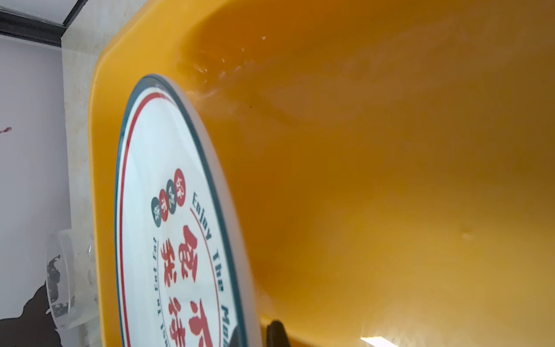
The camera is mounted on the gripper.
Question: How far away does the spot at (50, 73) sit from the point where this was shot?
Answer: Roughly 56.0 centimetres.

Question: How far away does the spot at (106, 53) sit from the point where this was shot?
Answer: Roughly 20.0 centimetres.

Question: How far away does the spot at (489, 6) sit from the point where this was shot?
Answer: Roughly 11.9 centimetres.

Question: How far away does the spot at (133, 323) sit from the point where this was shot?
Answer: Roughly 20.4 centimetres.

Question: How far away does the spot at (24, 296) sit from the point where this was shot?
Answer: Roughly 52.2 centimetres.

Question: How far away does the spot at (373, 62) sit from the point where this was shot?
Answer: Roughly 14.9 centimetres.

